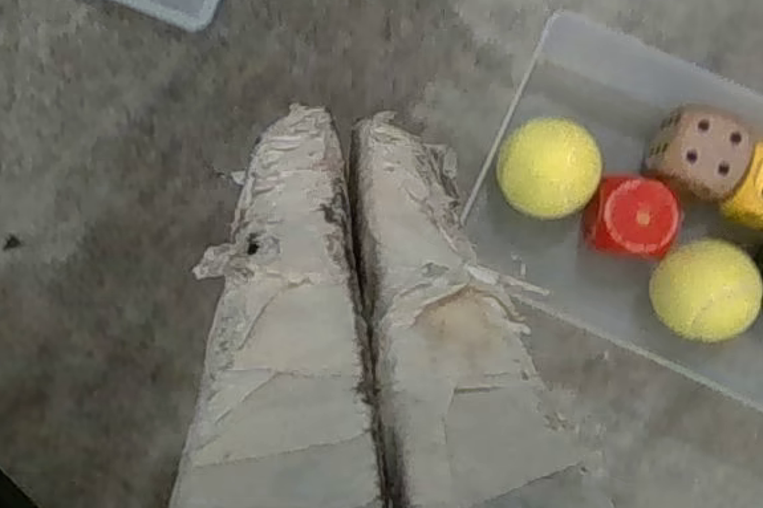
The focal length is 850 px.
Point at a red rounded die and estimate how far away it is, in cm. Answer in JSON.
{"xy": [629, 220], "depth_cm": 54.1}
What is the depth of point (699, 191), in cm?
55.7
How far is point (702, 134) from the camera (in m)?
0.541
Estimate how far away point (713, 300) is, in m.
0.526
